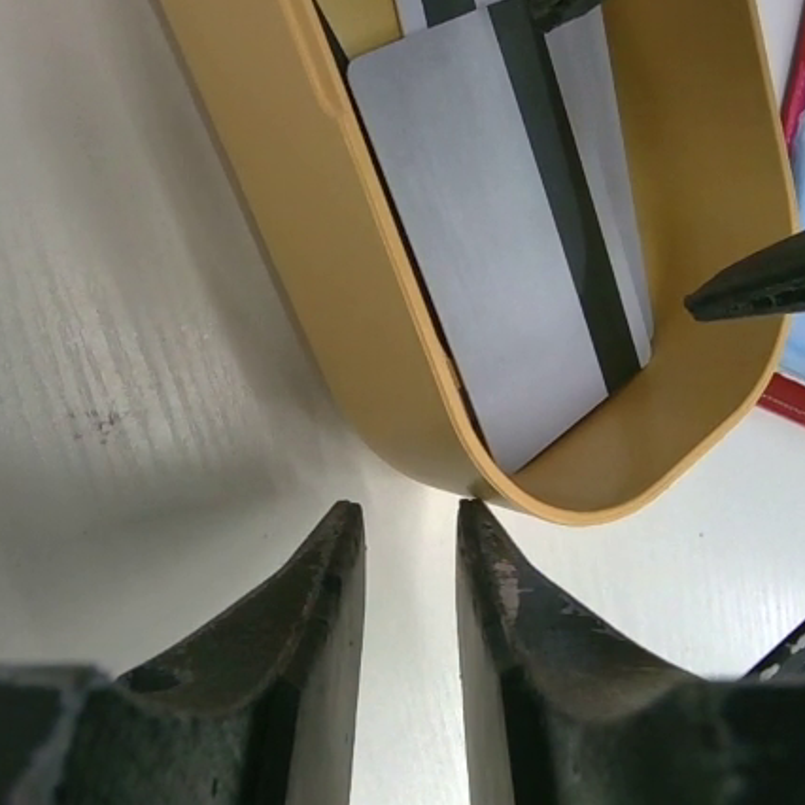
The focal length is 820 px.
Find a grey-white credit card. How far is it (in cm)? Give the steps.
Pixel: (454, 89)
Edges: (433, 28), (578, 417)
Span in pixels = sqrt((578 - 433)^2 + (417 - 28)^2) = 415 px
Actual span ≈ 8.4 cm
Depth = focal length * actual span / span in pixels = 820 * 8.4 / 415 = 16.6 cm
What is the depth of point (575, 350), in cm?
17.8
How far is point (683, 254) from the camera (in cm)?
19.1
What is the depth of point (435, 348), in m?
0.120
